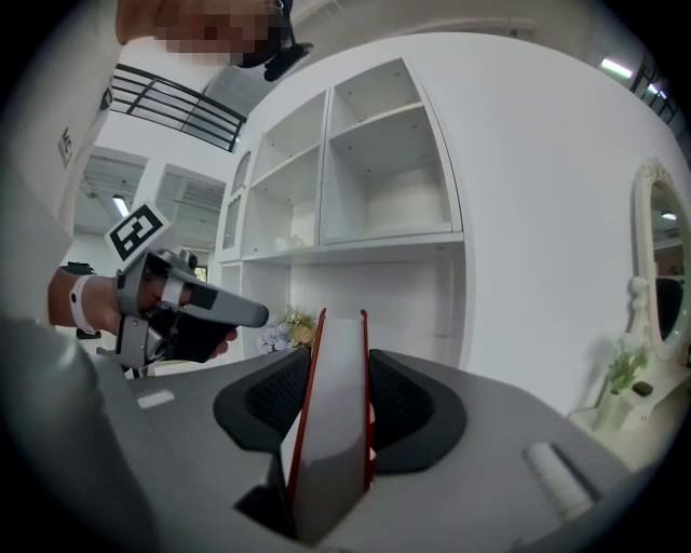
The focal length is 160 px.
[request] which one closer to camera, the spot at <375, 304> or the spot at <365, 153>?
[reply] The spot at <365, 153>, by the look of it.
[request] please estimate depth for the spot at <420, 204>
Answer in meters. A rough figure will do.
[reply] Somewhere near 0.48 m.
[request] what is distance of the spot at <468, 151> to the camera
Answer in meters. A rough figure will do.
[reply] Somewhere near 0.39 m.
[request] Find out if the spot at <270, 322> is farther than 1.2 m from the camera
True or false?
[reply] False.
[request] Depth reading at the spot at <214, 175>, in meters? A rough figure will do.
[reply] The spot at <214, 175> sits about 1.63 m away.
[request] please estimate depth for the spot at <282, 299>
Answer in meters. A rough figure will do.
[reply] It's 0.76 m away.
